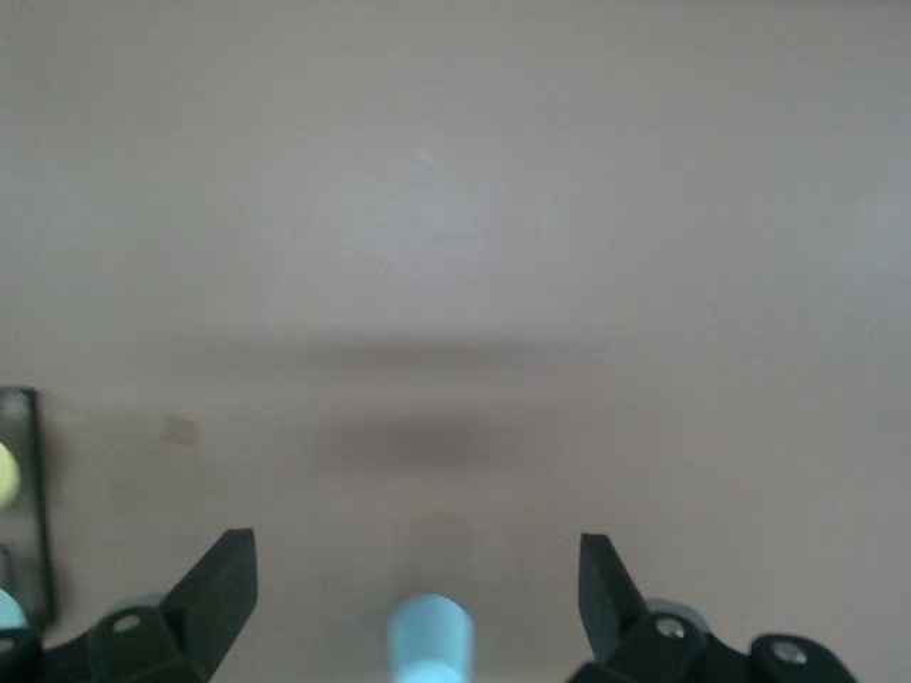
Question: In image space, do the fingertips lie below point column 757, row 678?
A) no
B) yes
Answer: A) no

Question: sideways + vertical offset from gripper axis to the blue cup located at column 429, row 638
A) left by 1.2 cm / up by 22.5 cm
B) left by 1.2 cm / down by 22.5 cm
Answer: B) left by 1.2 cm / down by 22.5 cm

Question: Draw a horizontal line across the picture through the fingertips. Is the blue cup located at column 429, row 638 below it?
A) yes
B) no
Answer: A) yes

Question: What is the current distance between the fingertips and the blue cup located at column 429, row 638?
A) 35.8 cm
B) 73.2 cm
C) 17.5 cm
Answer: A) 35.8 cm

